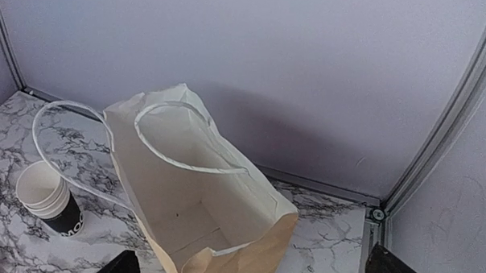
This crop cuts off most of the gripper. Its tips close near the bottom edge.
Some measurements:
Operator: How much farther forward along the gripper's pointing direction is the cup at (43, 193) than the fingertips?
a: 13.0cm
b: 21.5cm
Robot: b
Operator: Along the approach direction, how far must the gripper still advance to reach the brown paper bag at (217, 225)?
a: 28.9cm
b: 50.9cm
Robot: a
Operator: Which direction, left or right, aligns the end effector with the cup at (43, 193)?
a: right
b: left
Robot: b
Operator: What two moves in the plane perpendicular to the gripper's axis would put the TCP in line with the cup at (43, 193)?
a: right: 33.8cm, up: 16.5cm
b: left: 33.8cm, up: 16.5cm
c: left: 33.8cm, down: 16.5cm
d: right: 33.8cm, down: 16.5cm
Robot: c
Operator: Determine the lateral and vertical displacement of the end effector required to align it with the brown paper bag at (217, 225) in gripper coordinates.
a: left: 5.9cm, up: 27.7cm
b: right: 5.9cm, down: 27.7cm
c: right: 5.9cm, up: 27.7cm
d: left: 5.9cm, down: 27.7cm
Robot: d
